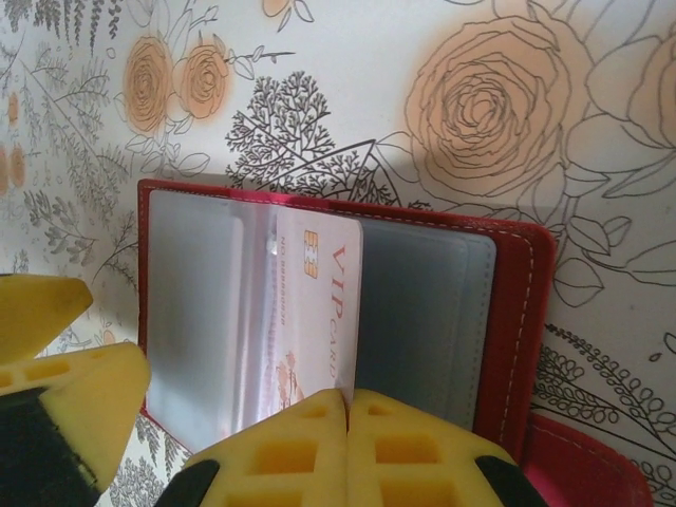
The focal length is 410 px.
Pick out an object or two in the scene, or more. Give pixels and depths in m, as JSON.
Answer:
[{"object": "pale card", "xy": [318, 306], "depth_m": 0.100}]

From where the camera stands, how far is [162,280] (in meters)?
0.163

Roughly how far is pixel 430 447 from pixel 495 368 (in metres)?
0.027

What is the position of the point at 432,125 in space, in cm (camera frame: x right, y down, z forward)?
(2.2, -3.1, 9.9)

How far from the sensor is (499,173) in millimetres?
91

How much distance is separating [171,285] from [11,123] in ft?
0.751

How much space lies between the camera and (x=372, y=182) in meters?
0.110

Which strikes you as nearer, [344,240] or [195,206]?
[344,240]

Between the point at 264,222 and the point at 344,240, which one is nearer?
the point at 344,240

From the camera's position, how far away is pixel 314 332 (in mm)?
102

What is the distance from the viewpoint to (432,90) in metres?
0.098

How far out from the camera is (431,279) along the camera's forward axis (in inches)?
3.67

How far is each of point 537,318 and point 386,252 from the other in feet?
0.118

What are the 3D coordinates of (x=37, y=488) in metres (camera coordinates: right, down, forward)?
(-0.075, 0.058, 0.100)

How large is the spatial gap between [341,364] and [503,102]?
6.7 centimetres

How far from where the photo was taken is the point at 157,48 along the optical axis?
167 millimetres

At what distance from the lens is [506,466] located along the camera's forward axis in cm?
6.0
